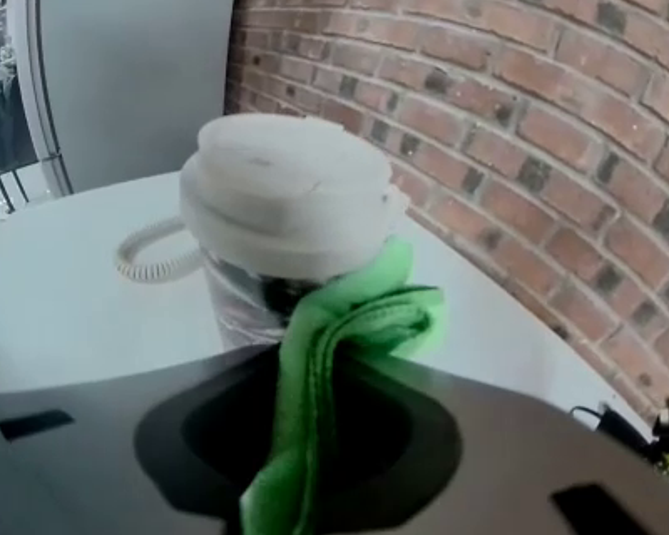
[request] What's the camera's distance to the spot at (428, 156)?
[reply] The range from the camera to the spot at (428, 156) is 38.2 cm.
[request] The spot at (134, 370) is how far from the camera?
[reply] The z-distance from the camera to the spot at (134, 370) is 17.2 cm.
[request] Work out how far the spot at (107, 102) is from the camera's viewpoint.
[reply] The photo places the spot at (107, 102) at a depth of 40.2 cm.
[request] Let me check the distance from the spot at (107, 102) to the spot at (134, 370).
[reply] The real-world distance between the spot at (107, 102) and the spot at (134, 370) is approximately 68.0 cm.
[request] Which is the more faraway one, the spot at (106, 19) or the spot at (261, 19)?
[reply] Of the spot at (106, 19) and the spot at (261, 19), the one sitting further away is the spot at (261, 19).
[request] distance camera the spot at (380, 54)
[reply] The spot at (380, 54) sits 34.2 cm from the camera.
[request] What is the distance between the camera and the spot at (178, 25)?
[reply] From where the picture was taken, the spot at (178, 25) is about 37.9 cm away.
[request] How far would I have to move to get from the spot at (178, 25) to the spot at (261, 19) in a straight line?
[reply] Straight-line distance, the spot at (178, 25) to the spot at (261, 19): 23.2 cm.
